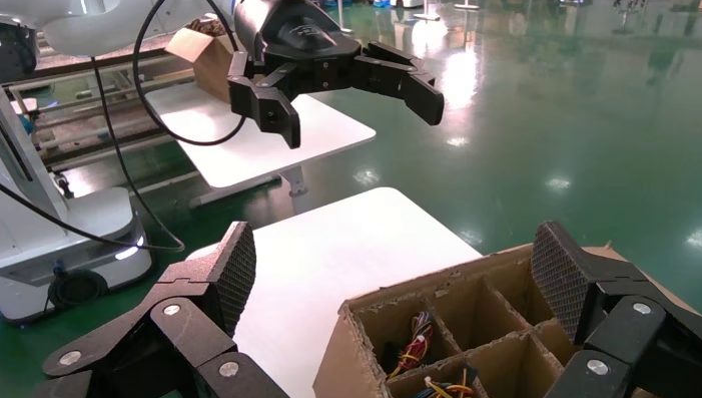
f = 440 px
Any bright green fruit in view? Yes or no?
No.
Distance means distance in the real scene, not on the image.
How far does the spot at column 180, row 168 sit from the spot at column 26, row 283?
About 1.18 metres.
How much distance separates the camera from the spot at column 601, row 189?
About 2.34 metres.
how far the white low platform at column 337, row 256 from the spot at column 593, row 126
About 2.68 metres.
